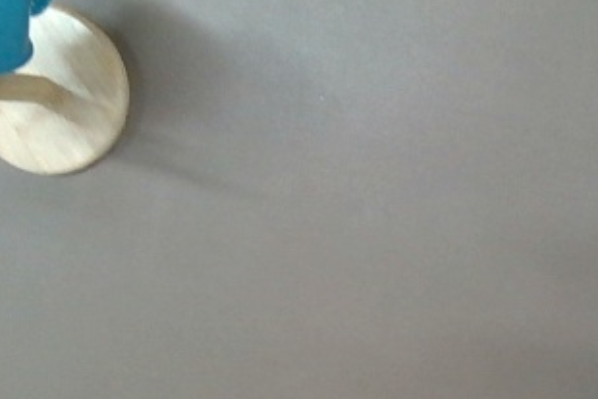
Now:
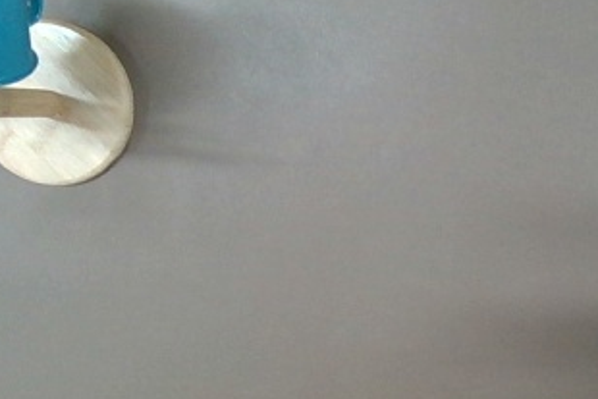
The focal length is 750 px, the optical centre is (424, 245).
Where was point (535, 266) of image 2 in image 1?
[498, 355]
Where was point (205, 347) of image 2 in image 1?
[150, 365]
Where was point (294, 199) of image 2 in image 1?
[270, 237]
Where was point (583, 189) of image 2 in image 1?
[563, 289]
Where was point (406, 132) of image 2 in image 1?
[396, 193]
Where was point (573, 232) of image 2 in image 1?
[544, 329]
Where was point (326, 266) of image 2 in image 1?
[289, 311]
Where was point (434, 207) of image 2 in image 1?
[410, 274]
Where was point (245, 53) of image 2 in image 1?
[251, 81]
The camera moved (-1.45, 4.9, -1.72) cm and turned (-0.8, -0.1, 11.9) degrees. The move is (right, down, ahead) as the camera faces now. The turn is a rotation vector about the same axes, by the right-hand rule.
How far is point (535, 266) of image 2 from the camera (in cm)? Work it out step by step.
In image 1: (498, 355)
Lens distortion: small
Corrected for the turn = (498, 355) rotated by (0.8, 0.1, -11.9) degrees = (519, 327)
Parallax in y = 327 - 266 = 61 px
Pixels from centre = 327 - 245 = 82 px
Depth = (focal length * move down - pixels from centre * move ahead) / parallax = (750 * 4.9 - 82 * (-1.72)) / 61 = (3675 - (-141.04)) / 61 = 3816.04 / 61 = 62.6 cm
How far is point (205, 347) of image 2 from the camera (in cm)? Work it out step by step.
In image 1: (150, 365)
Lens distortion: small
Corrected for the turn = (150, 365) rotated by (0.8, 0.1, -11.9) degrees = (182, 408)
Parallax in y = 408 - 347 = 61 px
Pixels from centre = 408 - 245 = 163 px
Depth = (focal length * move down - pixels from centre * move ahead) / parallax = (750 * 4.9 - 163 * (-1.72)) / 61 = (3675 - (-280.36)) / 61 = 3955.36 / 61 = 64.8 cm
